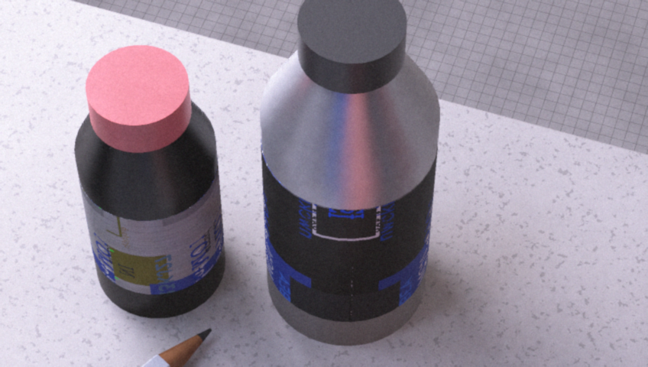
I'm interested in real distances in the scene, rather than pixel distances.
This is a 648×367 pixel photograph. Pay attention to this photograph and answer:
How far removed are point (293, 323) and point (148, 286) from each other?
4.9cm

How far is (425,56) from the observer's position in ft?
4.849

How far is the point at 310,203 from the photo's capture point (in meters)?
0.506

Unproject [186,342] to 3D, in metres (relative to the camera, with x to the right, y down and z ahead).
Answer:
(-0.044, 0.051, 0.558)

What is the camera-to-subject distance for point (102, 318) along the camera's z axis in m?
0.572

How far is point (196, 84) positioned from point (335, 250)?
0.131 m

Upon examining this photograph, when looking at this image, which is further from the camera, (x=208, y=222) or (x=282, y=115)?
(x=208, y=222)

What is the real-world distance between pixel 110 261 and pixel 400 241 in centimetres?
9.4

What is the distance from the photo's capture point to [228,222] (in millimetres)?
595

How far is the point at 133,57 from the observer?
51.4 cm

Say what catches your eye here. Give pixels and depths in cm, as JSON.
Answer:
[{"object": "bottle", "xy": [348, 173], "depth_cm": 49.2}]

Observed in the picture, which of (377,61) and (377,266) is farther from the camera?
(377,266)

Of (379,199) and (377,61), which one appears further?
(379,199)

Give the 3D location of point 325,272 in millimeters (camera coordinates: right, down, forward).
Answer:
(1, 27, 533)

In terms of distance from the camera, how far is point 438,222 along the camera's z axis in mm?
595

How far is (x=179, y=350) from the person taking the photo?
55.5 cm

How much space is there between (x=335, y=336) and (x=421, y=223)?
0.055 meters

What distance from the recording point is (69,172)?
60.7cm
